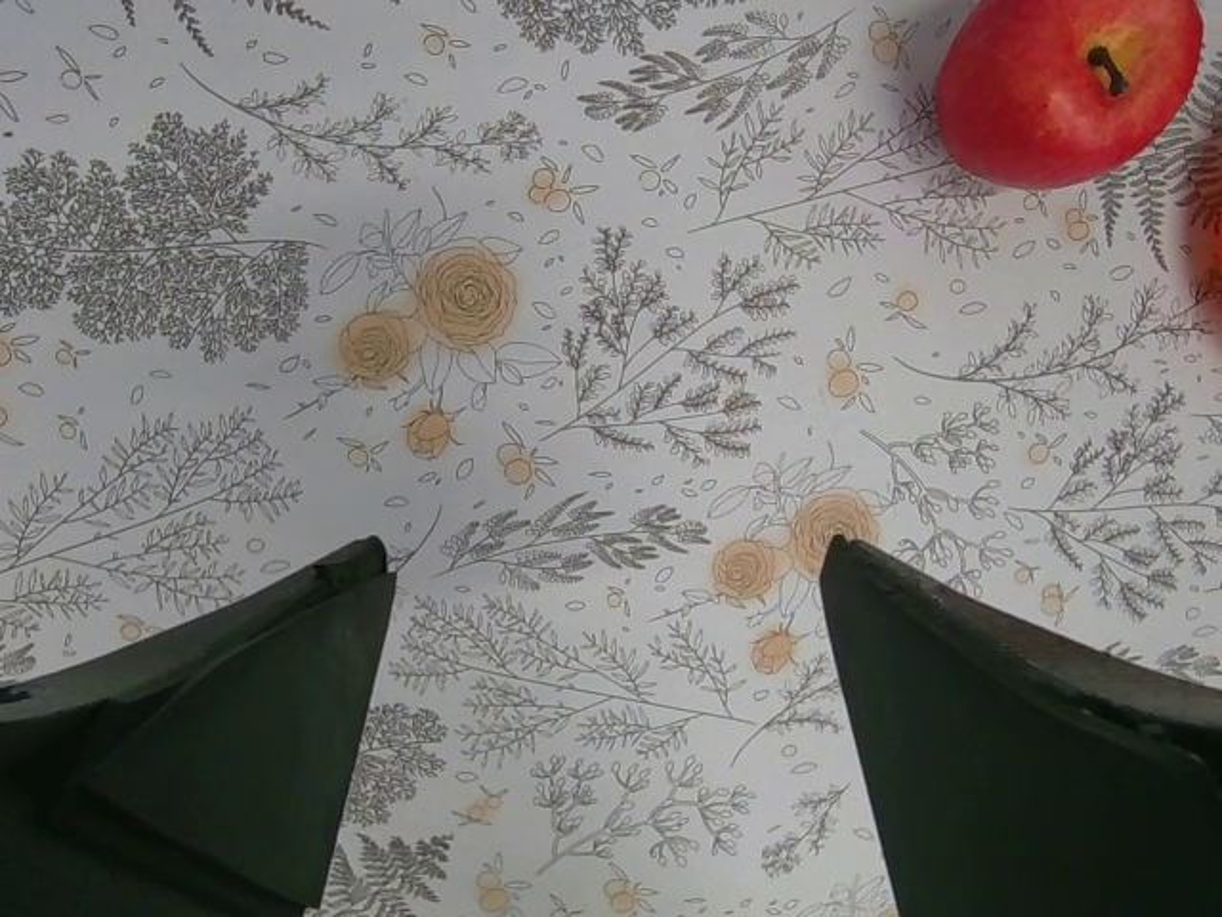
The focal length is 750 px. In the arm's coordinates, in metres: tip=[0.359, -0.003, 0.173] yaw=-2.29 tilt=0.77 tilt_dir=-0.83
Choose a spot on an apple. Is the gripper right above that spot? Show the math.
Apple: pixel (1054, 90)
Where the gripper would land: (573, 464)
Gap right in the image ≈ 0.149 m
Gap up in the image ≈ 0.125 m
Image right, in the arm's axes = (cos(yaw), sin(yaw)) = (cos(-2.29), sin(-2.29)) = (-0.659, -0.752)
Image up, in the arm's axes = (-sin(yaw), cos(yaw)) = (0.752, -0.659)
Move = gap right * image right + gap up * image up = 0.149 * (-0.659, -0.752) + 0.125 * (0.752, -0.659) = (-0.004, -0.194) m
New position = tip + move = (0.359, -0.003) + (-0.004, -0.194) = (0.355, -0.197) m
Length of the move = sqrt((-0.004)^2 + (-0.194)^2) = 0.194 m
Lined up (within 0.02 m)? 0.194 >= 0.02, so no
